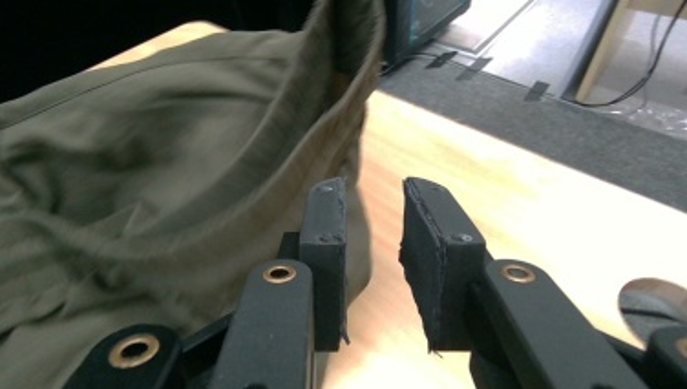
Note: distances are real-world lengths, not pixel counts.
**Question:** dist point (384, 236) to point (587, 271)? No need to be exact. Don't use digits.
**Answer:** one hundred twenty-five millimetres

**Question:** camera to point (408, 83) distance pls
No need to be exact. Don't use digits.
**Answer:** one thousand five hundred twenty-nine millimetres

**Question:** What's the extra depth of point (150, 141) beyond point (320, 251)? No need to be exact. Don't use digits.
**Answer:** two hundred twenty-four millimetres

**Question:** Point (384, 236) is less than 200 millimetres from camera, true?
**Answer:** no

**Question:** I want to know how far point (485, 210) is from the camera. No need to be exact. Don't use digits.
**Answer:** two hundred seventy-six millimetres

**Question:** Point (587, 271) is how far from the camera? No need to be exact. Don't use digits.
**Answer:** two hundred forty millimetres

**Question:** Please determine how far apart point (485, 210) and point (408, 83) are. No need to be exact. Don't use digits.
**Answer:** one thousand three hundred thirty-seven millimetres

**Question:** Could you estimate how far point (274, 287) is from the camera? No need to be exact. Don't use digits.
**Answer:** sixty-four millimetres

